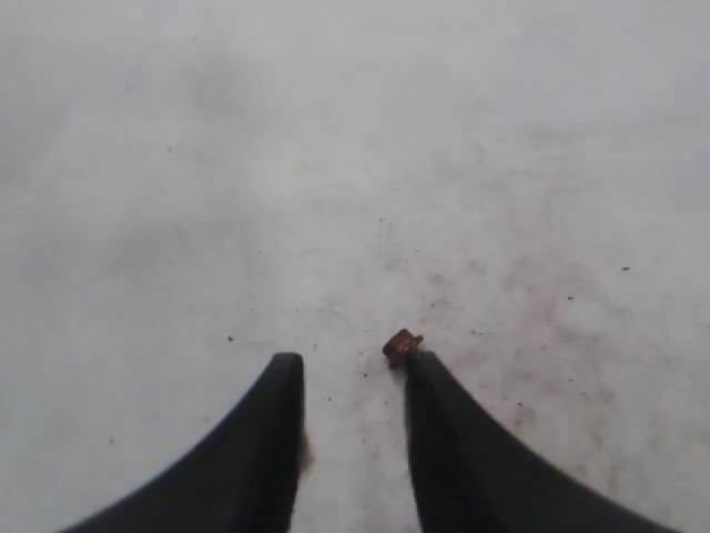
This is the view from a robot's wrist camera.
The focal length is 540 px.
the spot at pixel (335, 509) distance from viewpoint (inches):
8
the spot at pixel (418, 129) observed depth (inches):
12
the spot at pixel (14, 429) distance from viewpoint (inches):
9
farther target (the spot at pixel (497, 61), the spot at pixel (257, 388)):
spot at pixel (497, 61)
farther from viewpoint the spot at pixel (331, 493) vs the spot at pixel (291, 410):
spot at pixel (331, 493)
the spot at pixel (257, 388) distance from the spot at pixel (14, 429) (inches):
8
